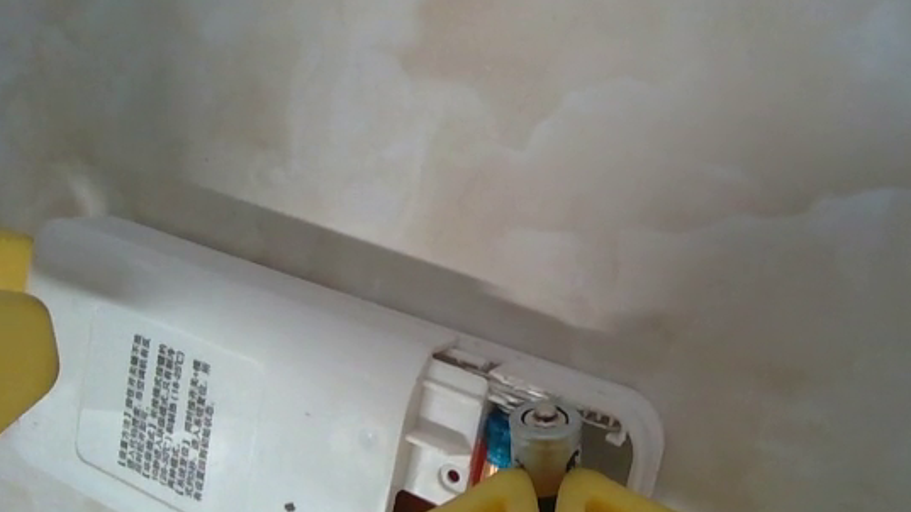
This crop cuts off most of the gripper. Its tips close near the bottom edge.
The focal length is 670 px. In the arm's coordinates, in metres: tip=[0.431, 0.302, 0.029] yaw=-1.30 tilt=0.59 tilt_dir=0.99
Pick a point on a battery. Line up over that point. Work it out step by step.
Battery: pixel (545, 439)
Where the gripper would land: (581, 474)
Error right in the image ≈ 0.003 m
Error up in the image ≈ 0.012 m
Image right, in the arm's axes = (cos(yaw), sin(yaw)) = (cos(-1.30), sin(-1.30)) = (0.267, -0.964)
Image up, in the arm's axes = (-sin(yaw), cos(yaw)) = (0.964, 0.267)
Move = error right · image right + error up · image up = 0.003 · (0.267, -0.964) + 0.012 · (0.964, 0.267) = (0.012, 0.000) m
Goal = tip + move = (0.431, 0.302) + (0.012, 0.000) = (0.443, 0.302) m
Length of the move = √(0.012² + 0.000²) = 0.012 m
Lined up to begin with (within 0.02 m)? 0.012 < 0.02, so yes
